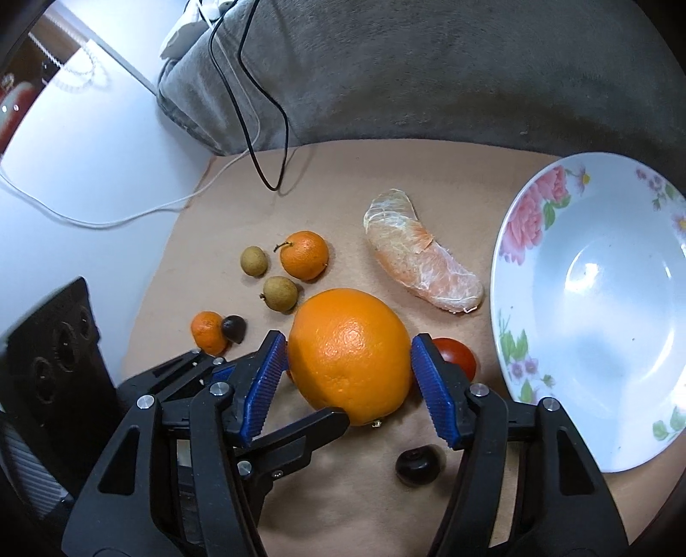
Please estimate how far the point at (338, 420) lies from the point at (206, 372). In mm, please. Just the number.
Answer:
86
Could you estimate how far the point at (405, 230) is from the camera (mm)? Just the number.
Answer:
158
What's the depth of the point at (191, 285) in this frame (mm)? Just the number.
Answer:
286
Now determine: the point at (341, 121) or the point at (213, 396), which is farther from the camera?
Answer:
point at (341, 121)
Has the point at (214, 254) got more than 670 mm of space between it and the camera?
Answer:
no
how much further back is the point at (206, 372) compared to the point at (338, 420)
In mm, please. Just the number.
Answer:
35
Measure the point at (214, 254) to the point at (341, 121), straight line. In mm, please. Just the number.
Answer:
205
